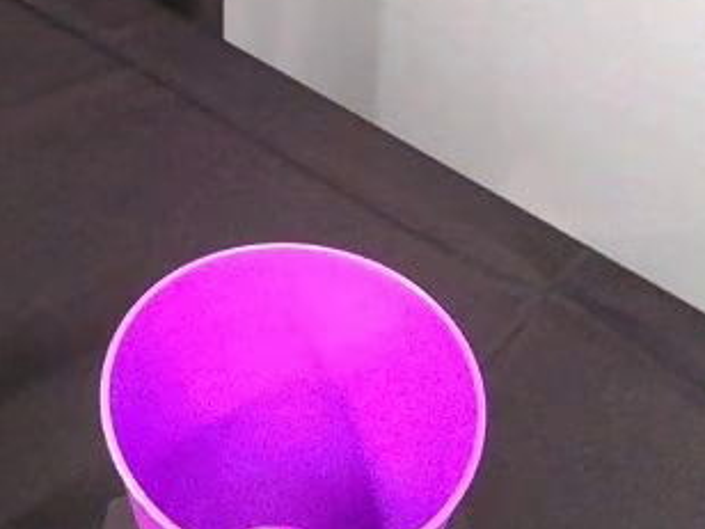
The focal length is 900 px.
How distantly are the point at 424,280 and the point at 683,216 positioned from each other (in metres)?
0.369

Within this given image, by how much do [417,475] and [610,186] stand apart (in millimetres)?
593

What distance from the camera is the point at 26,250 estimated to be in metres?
0.383

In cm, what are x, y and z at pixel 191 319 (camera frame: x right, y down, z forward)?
(-2.9, 1.0, 16.1)

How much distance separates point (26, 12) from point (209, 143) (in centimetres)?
17.8

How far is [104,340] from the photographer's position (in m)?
0.353

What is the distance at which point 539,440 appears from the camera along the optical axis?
342 millimetres

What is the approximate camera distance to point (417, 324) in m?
0.162

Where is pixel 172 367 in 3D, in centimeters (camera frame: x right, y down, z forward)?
(-3.3, 1.9, 16.3)

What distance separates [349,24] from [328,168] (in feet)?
1.399

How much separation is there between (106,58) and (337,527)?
14.82 inches

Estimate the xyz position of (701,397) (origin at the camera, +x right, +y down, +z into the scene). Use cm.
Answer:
(13.1, 5.0, 36.4)

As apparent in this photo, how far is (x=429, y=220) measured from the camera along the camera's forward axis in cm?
42.2

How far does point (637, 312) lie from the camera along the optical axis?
39.2 centimetres

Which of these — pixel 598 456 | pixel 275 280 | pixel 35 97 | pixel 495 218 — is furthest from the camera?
pixel 35 97

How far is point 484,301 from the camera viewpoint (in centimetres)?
38.9

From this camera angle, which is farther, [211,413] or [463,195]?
[463,195]

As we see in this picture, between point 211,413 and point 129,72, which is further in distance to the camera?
point 129,72

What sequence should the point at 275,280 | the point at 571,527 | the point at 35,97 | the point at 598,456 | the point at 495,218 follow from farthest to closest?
the point at 35,97 > the point at 495,218 > the point at 598,456 > the point at 571,527 > the point at 275,280

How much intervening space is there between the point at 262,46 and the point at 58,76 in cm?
47.2

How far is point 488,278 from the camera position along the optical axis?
1.310 feet

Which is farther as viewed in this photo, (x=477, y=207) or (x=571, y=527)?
(x=477, y=207)

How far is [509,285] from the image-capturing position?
0.397 meters
